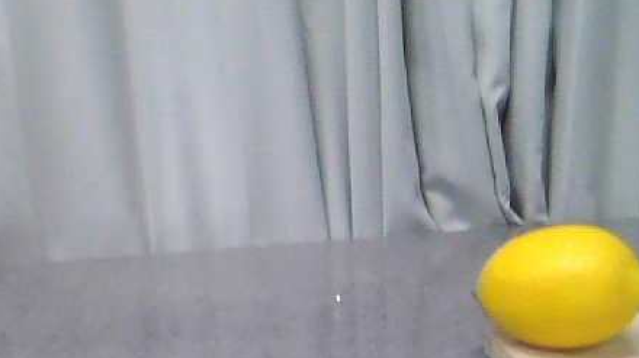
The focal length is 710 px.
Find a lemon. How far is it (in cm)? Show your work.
Position in the image: (564, 286)
Edges: (564, 225), (564, 347)
Apparent span = 347 - 225 = 122 px
Actual span ≈ 6.7 cm
Distance = focal length * actual span / apparent span = 710 * 6.7 / 122 = 39.0 cm
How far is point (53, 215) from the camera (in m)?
0.779
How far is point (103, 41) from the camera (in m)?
0.737
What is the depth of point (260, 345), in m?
0.500
